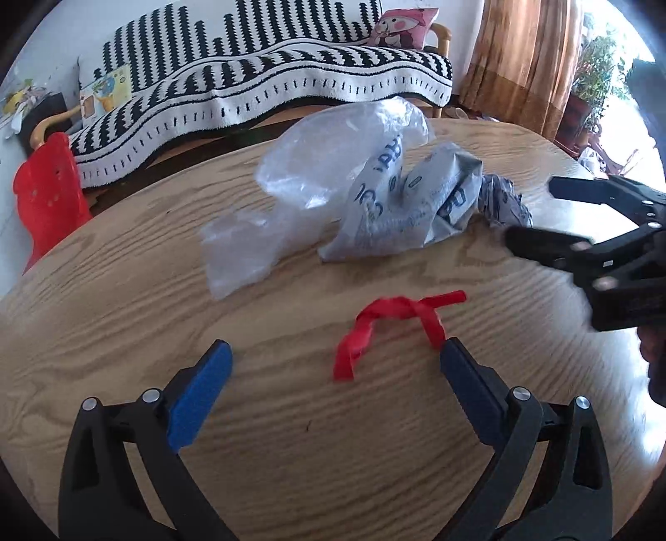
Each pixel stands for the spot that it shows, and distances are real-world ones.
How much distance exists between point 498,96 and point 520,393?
2288mm

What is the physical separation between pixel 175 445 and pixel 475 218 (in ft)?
0.705

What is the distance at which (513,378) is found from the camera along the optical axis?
102mm

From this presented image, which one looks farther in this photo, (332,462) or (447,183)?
(447,183)

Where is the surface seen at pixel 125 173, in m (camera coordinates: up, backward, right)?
(0.301, -0.559, -0.657)

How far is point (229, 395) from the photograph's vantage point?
0.102 m

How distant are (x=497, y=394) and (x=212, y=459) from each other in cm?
11.9

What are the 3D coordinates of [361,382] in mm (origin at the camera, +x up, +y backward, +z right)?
(-51, -107, 12)

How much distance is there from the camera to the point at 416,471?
81 mm

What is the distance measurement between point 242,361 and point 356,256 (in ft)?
0.266

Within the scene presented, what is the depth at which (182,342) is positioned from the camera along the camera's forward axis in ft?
0.383

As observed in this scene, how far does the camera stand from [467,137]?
26.3 cm

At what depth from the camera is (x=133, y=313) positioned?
0.410ft

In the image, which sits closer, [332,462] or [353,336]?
[332,462]

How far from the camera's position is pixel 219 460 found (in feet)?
0.271

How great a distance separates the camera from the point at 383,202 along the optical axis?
0.125 meters

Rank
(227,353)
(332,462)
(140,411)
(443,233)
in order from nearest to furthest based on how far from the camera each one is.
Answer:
(140,411), (332,462), (227,353), (443,233)

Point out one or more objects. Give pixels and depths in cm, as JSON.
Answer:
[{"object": "red ribbon", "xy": [393, 307], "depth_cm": 11.9}, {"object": "grey bag", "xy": [400, 217], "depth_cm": 12.3}, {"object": "striped sofa", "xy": [271, 83], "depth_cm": 59.3}]
